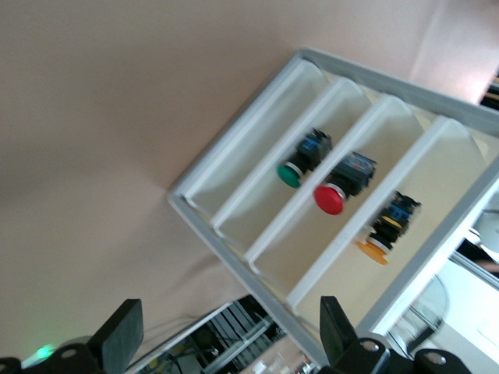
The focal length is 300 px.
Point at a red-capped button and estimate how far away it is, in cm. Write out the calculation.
Position in the image: (328, 199)
Edge pixels: (315, 191), (342, 209)
Apparent size = √((342 − 315)² + (209 − 191)²) = 32 px
Actual size ≈ 3.5 cm
Distance from the camera = focal length × actual size ÷ apparent size = 300 × 3.5 ÷ 32 = 32.8 cm
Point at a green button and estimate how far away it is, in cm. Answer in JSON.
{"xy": [290, 177], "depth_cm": 38.1}
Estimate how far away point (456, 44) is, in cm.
76.0
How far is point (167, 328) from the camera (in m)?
0.64
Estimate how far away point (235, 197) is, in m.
0.37
